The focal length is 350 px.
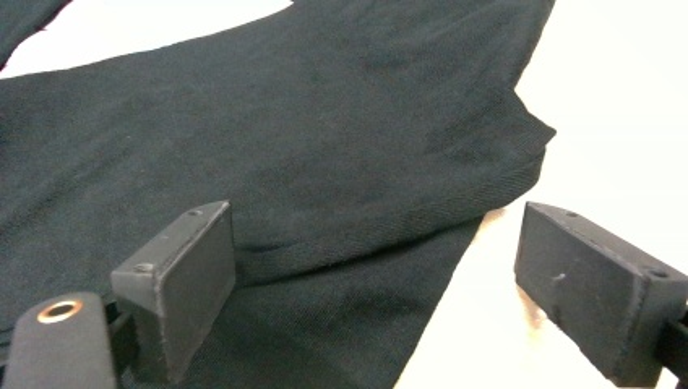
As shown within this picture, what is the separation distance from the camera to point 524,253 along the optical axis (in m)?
0.086

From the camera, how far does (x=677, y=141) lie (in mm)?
120

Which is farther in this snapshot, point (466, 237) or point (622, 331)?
point (466, 237)

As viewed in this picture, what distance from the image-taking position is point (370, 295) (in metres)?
0.086

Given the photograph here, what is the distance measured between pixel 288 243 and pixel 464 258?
4.7 centimetres

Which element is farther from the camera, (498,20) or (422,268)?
(498,20)

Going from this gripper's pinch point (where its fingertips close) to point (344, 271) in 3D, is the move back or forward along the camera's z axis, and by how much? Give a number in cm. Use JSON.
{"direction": "back", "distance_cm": 2.2}

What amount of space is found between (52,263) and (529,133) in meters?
0.149

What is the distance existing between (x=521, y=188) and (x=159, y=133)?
124mm

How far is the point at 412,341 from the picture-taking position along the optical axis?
3.30 inches

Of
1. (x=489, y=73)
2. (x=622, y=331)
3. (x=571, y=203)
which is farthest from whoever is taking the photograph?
(x=489, y=73)

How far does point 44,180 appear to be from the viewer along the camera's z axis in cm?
10.9

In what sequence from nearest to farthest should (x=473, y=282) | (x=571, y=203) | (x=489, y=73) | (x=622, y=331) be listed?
(x=622, y=331) → (x=473, y=282) → (x=571, y=203) → (x=489, y=73)

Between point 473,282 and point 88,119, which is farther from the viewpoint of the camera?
point 88,119

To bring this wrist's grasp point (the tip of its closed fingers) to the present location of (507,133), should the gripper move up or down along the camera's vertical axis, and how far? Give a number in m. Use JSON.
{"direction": "up", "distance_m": 0.025}

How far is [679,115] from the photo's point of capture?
4.94 inches

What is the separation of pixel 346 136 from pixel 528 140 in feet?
0.206

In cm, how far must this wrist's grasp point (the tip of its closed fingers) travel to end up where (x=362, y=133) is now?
2.7

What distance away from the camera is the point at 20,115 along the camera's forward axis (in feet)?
0.447

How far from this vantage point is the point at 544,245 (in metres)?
0.080

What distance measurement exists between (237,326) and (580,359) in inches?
3.50

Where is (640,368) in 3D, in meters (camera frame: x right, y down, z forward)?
(0.053, 0.031, 0.062)

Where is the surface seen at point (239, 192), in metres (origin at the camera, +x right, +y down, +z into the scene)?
(-0.030, -0.001, 0.103)

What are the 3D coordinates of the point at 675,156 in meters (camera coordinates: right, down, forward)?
(0.112, -0.013, 0.118)

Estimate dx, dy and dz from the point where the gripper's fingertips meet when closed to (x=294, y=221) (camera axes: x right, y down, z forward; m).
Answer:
(-0.025, 0.002, 0.001)

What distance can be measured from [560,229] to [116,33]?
0.638 ft

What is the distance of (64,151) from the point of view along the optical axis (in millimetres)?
128
